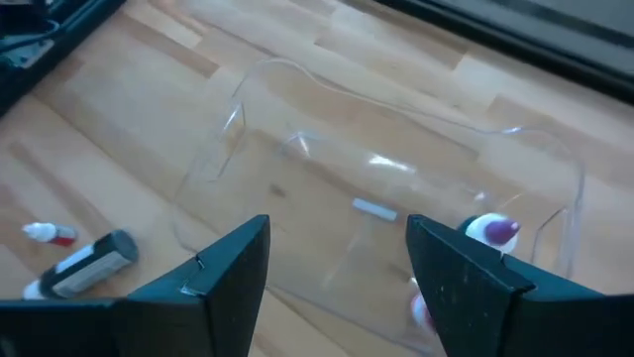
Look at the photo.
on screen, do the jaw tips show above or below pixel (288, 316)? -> above
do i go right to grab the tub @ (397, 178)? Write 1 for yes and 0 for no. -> 1
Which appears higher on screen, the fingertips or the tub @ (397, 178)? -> the tub @ (397, 178)
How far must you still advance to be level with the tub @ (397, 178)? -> ~21.7 cm
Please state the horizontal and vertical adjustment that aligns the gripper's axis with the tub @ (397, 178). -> 7.3 cm right and 6.2 cm down
